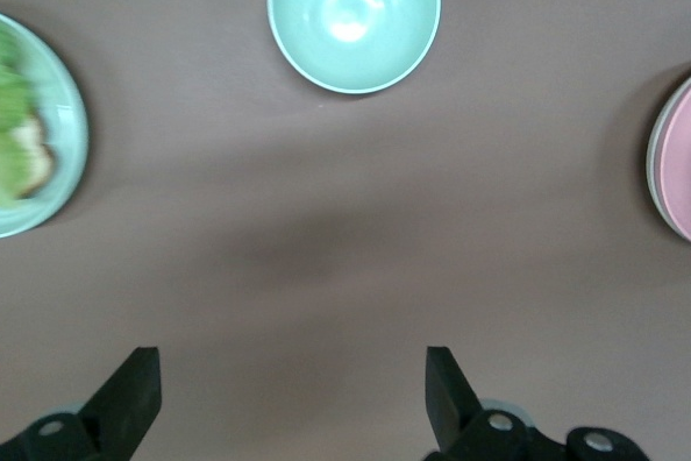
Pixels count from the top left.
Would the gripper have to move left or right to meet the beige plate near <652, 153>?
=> right
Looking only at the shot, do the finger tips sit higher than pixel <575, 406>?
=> yes
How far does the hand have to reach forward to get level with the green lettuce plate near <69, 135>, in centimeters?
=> ~23.7 centimeters
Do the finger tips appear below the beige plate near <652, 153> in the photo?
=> yes
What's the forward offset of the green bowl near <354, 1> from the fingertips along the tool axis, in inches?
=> ~9.5 inches
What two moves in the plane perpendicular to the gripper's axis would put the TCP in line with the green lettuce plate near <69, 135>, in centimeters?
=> 21.2 centimeters left; 8.7 centimeters up
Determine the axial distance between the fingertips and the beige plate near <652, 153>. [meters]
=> ~0.268 meters
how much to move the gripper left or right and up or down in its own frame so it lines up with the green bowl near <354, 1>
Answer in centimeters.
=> 3.7 centimeters right; 20.1 centimeters up
